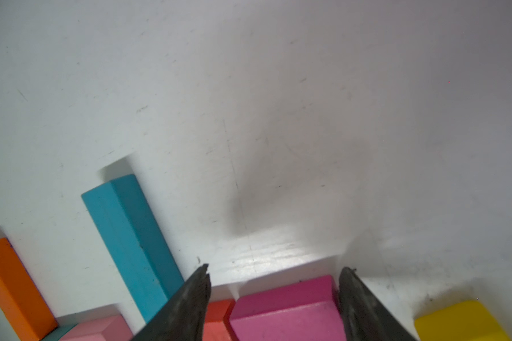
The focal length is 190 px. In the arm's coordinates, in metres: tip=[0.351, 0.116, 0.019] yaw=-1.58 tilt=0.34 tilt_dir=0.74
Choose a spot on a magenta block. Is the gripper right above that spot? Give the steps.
Magenta block: pixel (291, 312)
Spot straight below the gripper: (273, 262)
Gap right in the picture ≈ 0.012 m
Gap up in the picture ≈ -0.014 m
Picture right, in the arm's axes = (cos(yaw), sin(yaw)) = (cos(-1.58), sin(-1.58)) = (-0.009, -1.000)
Picture up, in the arm's axes = (-sin(yaw), cos(yaw)) = (1.000, -0.009)
Move = gap right × picture right + gap up × picture up = 0.012 × (-0.009, -1.000) + (-0.014) × (1.000, -0.009) = (-0.014, -0.012) m
Goal = tip + move = (0.351, 0.116) + (-0.014, -0.012) = (0.337, 0.104) m
Length of the move = √((-0.014)² + (-0.012)²) = 0.018 m
Lined up (within 0.02 m)? 0.018 < 0.02, so yes
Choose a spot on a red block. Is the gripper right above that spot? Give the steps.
Red block: pixel (220, 319)
Spot straight below the gripper: (273, 262)
Gap right in the picture ≈ -0.027 m
Gap up in the picture ≈ -0.029 m
Picture right, in the arm's axes = (cos(yaw), sin(yaw)) = (cos(-1.58), sin(-1.58)) = (-0.009, -1.000)
Picture up, in the arm's axes = (-sin(yaw), cos(yaw)) = (1.000, -0.009)
Move = gap right × picture right + gap up × picture up = -0.027 × (-0.009, -1.000) + (-0.029) × (1.000, -0.009) = (-0.029, 0.027) m
Goal = tip + move = (0.351, 0.116) + (-0.029, 0.027) = (0.322, 0.143) m
Length of the move = √((-0.029)² + 0.027²) = 0.040 m
Lined up (within 0.02 m)? 0.040 ≥ 0.02, so no
